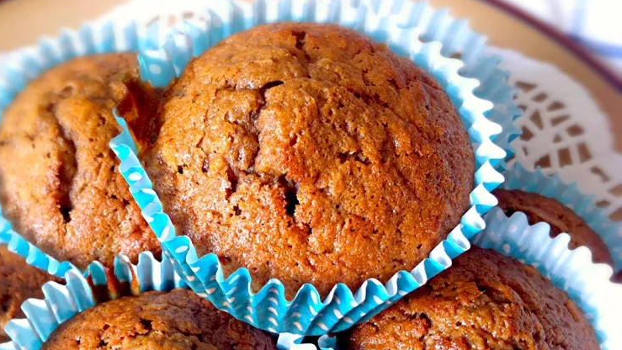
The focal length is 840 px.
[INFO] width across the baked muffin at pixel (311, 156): 59 mm
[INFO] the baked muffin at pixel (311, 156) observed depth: 150 mm
